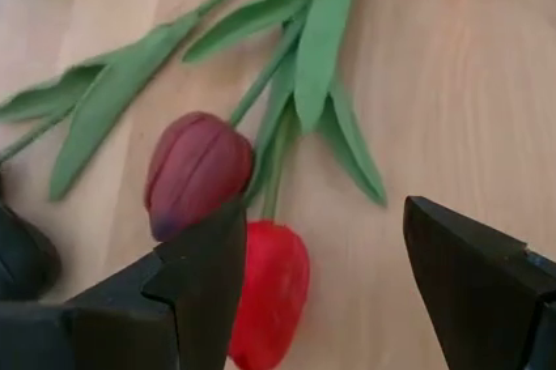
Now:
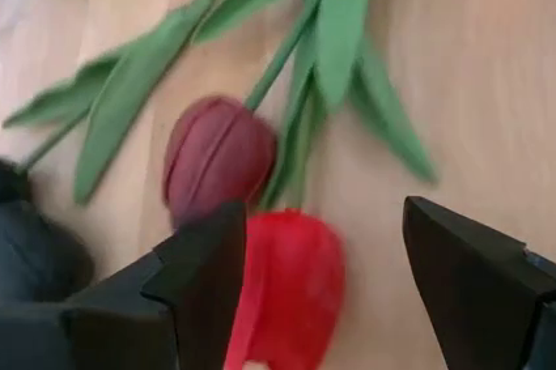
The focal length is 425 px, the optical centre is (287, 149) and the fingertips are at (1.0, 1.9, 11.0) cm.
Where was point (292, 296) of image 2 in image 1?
[263, 297]
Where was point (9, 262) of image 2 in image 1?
out of view
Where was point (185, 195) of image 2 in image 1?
[167, 200]
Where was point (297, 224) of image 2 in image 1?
[271, 231]
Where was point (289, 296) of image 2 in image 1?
[261, 297]
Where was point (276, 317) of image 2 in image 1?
[247, 315]
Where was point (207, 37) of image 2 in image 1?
[196, 57]
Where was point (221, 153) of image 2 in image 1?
[205, 163]
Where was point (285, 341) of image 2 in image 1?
[258, 339]
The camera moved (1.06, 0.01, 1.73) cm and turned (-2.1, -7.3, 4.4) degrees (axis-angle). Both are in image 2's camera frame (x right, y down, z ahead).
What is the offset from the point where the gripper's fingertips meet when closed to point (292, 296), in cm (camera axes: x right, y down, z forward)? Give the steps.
In image 1: (263, 297)
Lens distortion: small
Without the rotation = (263, 297) rotated by (2.1, 7.3, -4.4) degrees = (328, 279)
Disparity in x = 328 - 292 = 36 px
Pixels from centre = 328 - 287 = 41 px
Depth = (focal length * move right - pixels from centre * move ahead) / disparity = (425 * 1.06 - 41 * 1.73) / 36 = (450.5 - 70.93) / 36 = 379.57 / 36 = 10.5 cm
Right of the camera = (x - centre x) * depth / focal length = (292 - 287) * 10.5 / 425 = 0.1 cm
Down from the camera = (y - centre y) * depth / focal length = (296 - 149) * 10.5 / 425 = 3.6 cm
Offset = (right, down, depth) - fingertips = (0.1, 3.6, 10.5) - (1.0, 1.9, 11.0) = (-0.9, 1.7, -0.5) cm
Between the fingers? maybe
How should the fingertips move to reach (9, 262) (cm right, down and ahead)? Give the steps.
In image 1: out of view, so can't triangulate
Depth ~ 14.4 cm
Right of the camera = (x - centre x) * depth / focal length = (9 - 287) * 14.4 / 425 = -9.4 cm
Down from the camera = (y - centre y) * depth / focal length = (262 - 149) * 14.4 / 425 = 3.8 cm
Offset = (right, down, depth) - fingertips = (-9.4, 3.8, 14.4) - (1.0, 1.9, 11.0) = (-10.4, 1.9, 3.4) cm
Between the fingers? no
